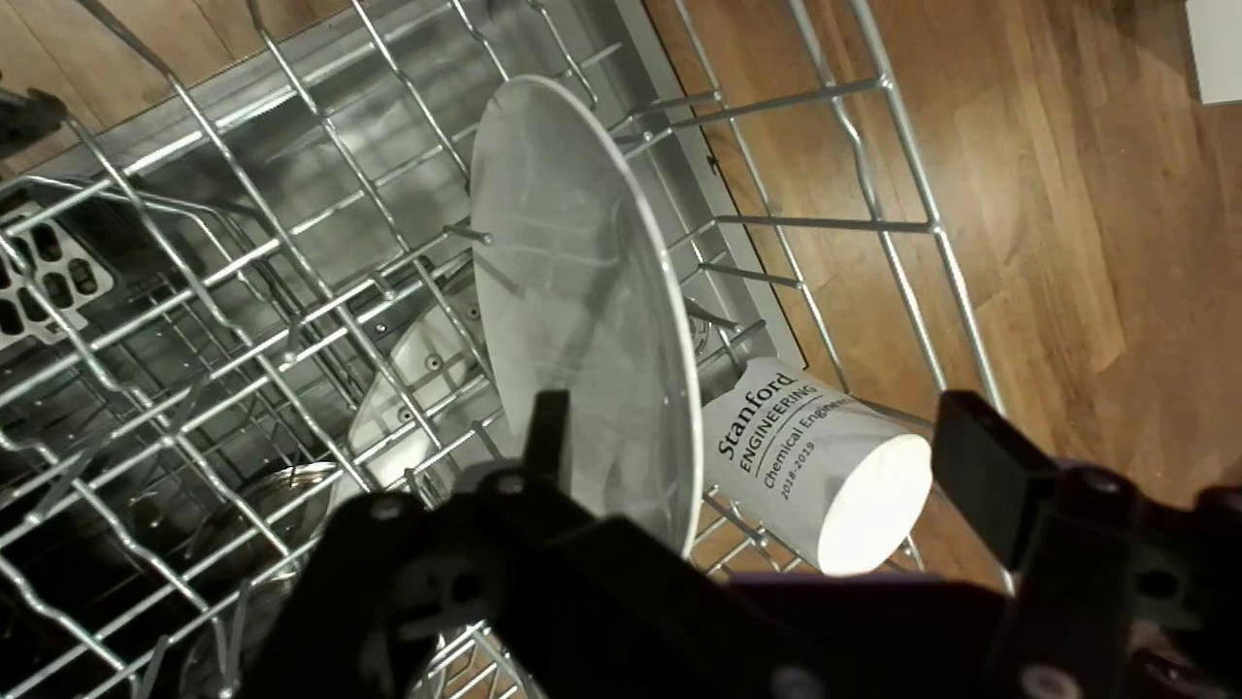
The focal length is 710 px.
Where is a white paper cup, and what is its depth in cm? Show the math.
Position in the image: (805, 466)
Opposite edges: (723, 393), (910, 533)
Span in pixels = √((910 − 723)² + (533 − 393)²) = 234 px
Actual span ≈ 11.3 cm
Depth = focal length × actual span ÷ span in pixels = 710 × 11.3 ÷ 234 = 34.3 cm
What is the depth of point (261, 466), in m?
0.74
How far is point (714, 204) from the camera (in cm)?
77.2
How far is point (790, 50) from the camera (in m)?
1.02
